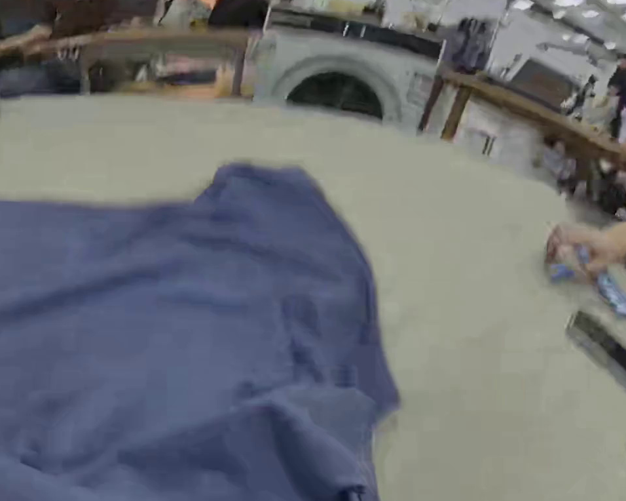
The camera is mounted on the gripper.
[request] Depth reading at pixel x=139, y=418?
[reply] 18.6 cm
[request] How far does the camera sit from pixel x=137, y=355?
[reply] 22.8 cm
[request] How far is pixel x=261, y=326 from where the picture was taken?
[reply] 26.3 cm
